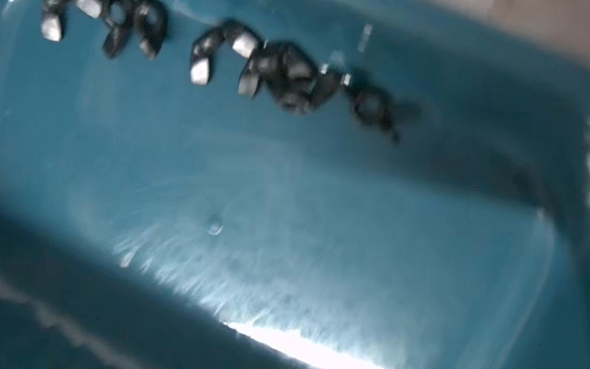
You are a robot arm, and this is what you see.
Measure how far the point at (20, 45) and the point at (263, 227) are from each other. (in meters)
0.118 meters
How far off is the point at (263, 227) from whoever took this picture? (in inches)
6.3 inches
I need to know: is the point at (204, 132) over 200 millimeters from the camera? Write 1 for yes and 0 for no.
0
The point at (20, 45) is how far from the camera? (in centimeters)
17.0 centimeters
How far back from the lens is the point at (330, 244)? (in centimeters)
15.5 centimeters
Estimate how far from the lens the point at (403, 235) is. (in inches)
5.8 inches
